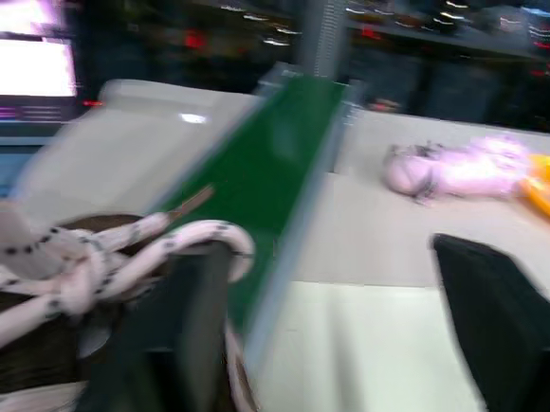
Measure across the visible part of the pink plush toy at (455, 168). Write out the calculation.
Real size ≈ 14.7 cm
Edge pixels: (384, 173), (530, 164)
Size in the image = √((530 - 384)² + (173 - 164)²) = 146 px
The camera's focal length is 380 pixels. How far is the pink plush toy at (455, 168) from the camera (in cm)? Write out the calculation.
Distance from the camera = focal length × real size / size in the image = 380 × 14.7 / 146 = 38.3 cm
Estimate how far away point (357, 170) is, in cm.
40.7
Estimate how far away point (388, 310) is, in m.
0.265
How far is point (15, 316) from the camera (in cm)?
7.9
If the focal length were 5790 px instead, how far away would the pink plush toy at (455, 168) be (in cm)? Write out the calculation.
Distance from the camera = focal length × real size / size in the image = 5790 × 14.7 / 146 = 583.0 cm
